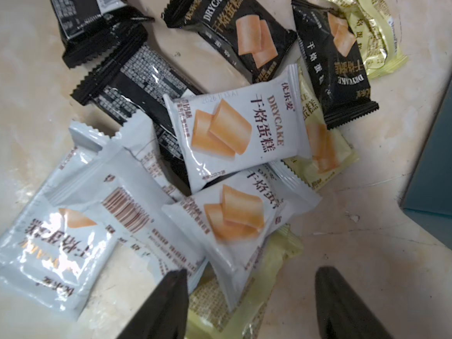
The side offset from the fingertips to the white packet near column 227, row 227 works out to 0.4 inches to the left.
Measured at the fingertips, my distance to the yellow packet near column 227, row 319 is 2.3 inches.
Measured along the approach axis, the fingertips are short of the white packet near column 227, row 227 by 1.4 inches.
